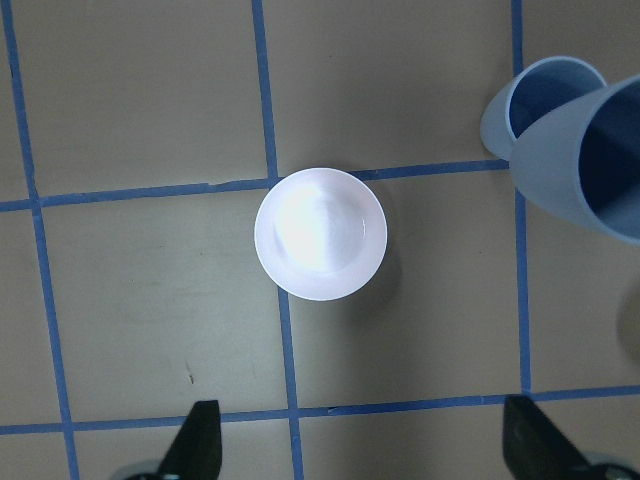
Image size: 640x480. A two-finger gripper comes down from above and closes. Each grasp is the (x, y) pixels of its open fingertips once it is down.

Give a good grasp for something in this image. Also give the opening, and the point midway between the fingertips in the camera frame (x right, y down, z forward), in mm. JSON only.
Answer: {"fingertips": [[323, 200], [343, 161]], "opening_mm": 40, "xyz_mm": [10, -57, 438]}

